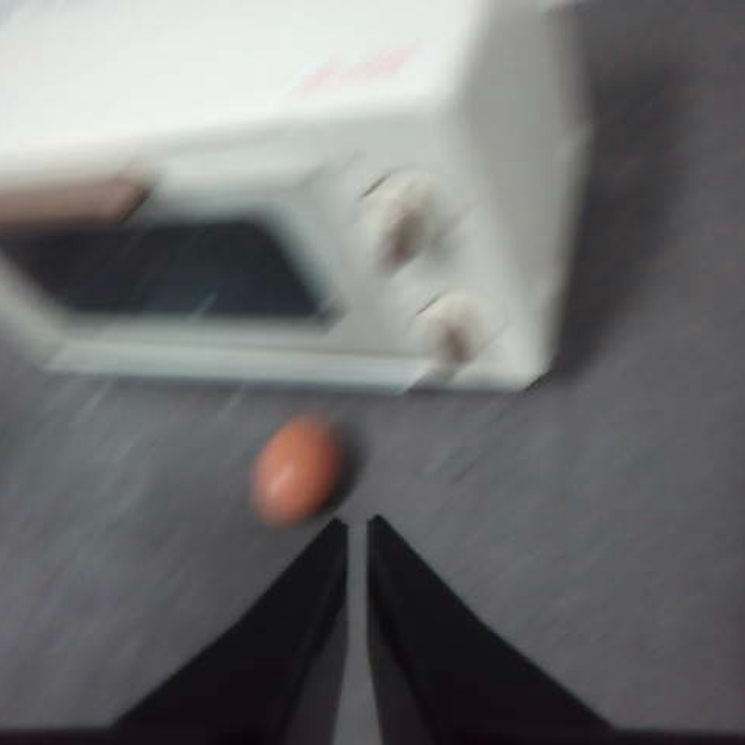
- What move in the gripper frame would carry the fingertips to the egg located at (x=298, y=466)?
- 3.0 cm left, 11.1 cm down, 22.6 cm forward
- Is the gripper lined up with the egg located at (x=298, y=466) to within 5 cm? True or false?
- false
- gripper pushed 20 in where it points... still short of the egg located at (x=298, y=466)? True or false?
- false
